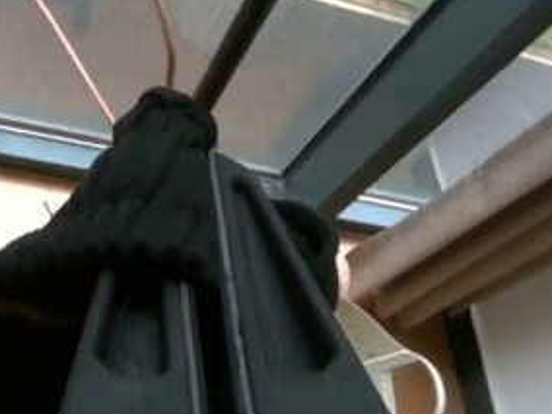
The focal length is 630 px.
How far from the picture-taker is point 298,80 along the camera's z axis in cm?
137.4

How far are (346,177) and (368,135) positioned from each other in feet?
0.34

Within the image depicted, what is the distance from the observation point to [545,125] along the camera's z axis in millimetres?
1244

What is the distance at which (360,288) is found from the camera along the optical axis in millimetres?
1586

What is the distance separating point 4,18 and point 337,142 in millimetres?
759

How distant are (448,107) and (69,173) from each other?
808 millimetres

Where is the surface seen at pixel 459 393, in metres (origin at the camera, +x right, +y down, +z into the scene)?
(0.439, 0.459, 1.670)

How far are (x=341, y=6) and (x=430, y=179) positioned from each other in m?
0.62

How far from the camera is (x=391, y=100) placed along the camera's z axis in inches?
52.07

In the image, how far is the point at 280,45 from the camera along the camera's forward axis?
1.28 m

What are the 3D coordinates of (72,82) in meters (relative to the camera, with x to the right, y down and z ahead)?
(-0.429, -0.266, 1.290)

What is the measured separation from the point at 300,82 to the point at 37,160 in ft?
1.98

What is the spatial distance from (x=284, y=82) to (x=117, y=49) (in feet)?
1.19

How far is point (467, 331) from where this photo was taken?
66.42 inches

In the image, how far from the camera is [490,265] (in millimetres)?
1457

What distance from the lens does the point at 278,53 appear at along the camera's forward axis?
51.05 inches

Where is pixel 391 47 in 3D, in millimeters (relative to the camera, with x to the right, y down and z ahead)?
(225, -320, 1335)

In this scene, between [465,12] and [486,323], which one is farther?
[486,323]

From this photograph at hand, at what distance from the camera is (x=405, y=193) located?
1.74 metres
